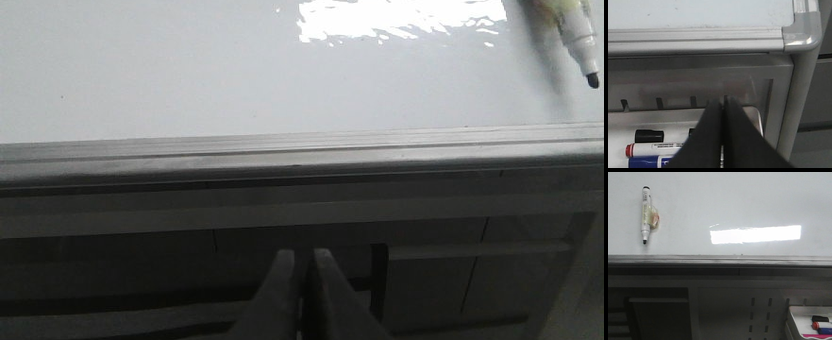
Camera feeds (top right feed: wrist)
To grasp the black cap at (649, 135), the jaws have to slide left.
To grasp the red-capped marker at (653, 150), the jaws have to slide left.
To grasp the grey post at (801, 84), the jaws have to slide right.
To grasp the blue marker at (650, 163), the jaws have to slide left.
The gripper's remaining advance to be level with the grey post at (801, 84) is 16.4 centimeters.
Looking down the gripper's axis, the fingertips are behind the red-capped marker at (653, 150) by 15.4 centimeters.
